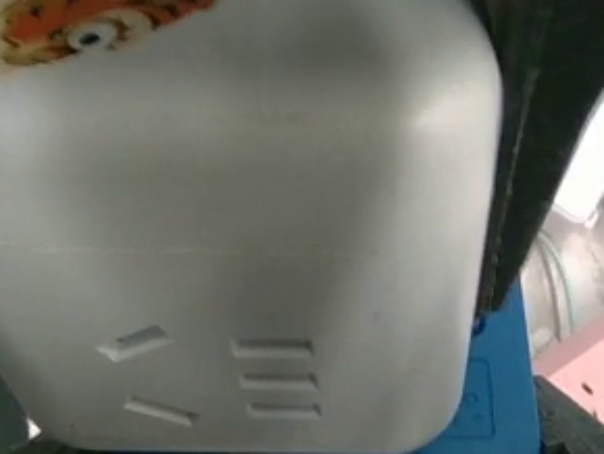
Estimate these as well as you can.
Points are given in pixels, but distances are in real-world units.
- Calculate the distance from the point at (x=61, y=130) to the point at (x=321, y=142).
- approx. 2 centimeters
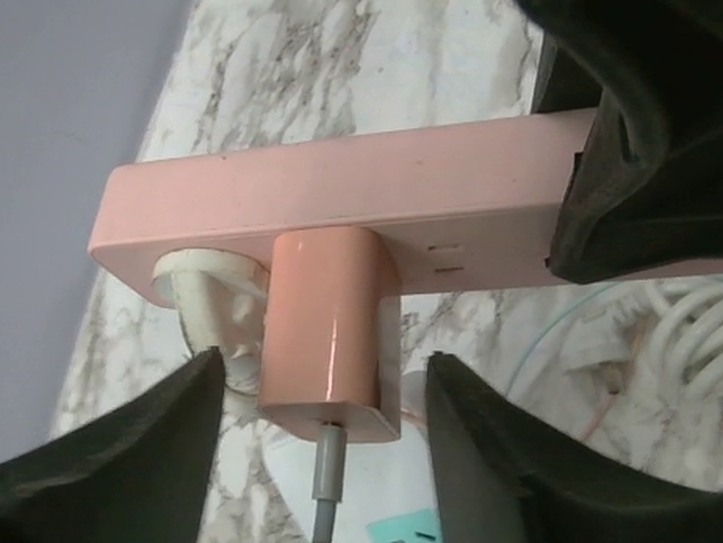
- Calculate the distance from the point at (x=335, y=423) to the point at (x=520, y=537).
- approx. 7 centimeters
